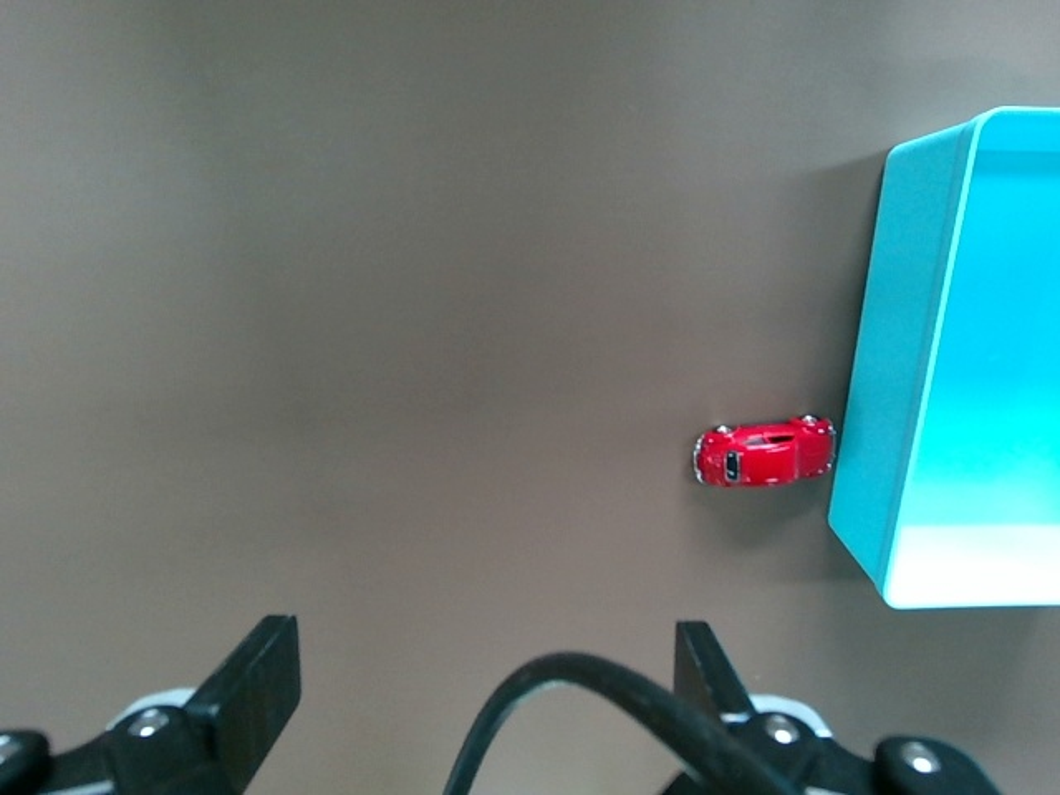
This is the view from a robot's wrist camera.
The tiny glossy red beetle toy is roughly 38 millimeters across.
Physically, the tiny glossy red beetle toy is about 87 millimeters in length.
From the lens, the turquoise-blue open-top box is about 351 millimeters away.
